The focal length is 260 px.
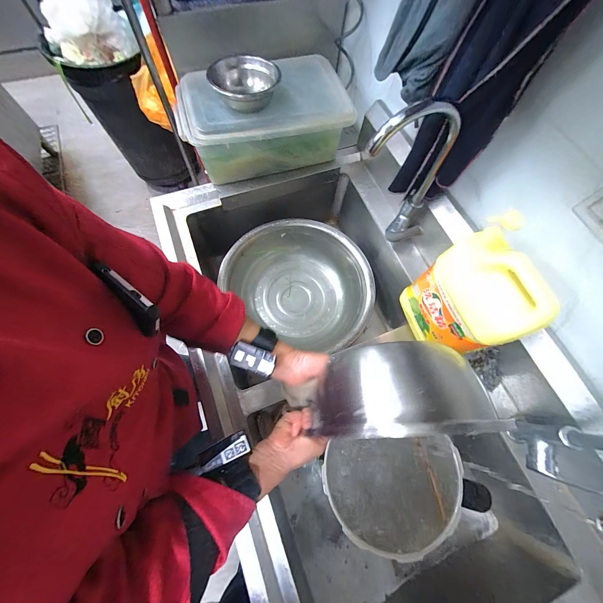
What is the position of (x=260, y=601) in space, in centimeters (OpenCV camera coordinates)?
(-7.2, 53.1, 46.4)

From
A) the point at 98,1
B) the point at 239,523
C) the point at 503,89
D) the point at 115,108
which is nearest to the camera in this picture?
the point at 239,523

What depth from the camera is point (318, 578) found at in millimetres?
665

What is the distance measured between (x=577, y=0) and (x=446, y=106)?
145 millimetres

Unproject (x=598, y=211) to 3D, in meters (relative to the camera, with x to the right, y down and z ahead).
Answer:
(0.449, -0.137, 0.398)

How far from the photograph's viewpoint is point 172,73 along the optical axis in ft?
2.379

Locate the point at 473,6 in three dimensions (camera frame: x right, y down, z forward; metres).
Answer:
(0.254, -0.435, 0.387)

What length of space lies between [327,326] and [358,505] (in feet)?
1.539

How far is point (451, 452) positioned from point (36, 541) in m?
0.720

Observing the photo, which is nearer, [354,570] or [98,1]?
[354,570]

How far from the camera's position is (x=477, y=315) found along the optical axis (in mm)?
458

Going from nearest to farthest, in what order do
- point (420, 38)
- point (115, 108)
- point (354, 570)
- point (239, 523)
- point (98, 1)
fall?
point (239, 523)
point (420, 38)
point (354, 570)
point (98, 1)
point (115, 108)

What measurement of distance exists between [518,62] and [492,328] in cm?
38.4

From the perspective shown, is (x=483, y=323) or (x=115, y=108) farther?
(x=115, y=108)

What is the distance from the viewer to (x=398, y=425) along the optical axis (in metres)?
0.268

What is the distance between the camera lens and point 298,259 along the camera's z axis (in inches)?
36.69

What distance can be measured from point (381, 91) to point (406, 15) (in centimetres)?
25.5

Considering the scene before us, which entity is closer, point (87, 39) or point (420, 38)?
point (420, 38)

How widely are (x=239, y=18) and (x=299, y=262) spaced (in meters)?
0.662

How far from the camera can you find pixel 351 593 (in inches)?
25.58

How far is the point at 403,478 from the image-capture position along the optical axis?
0.596 metres

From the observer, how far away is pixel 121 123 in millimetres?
1236

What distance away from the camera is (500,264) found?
433mm
